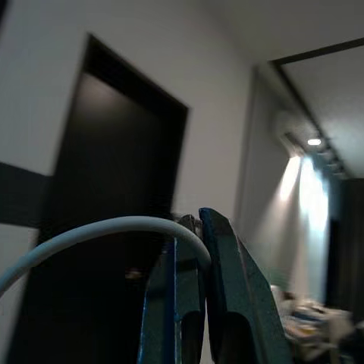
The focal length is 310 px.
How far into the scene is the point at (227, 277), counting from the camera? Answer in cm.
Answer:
7.2 cm
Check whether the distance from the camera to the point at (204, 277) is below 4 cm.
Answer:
No
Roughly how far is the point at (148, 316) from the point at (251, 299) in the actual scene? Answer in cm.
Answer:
2.2 cm
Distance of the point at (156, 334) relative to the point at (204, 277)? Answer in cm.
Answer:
2.1 cm
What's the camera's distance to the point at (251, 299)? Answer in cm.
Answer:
6.7 cm
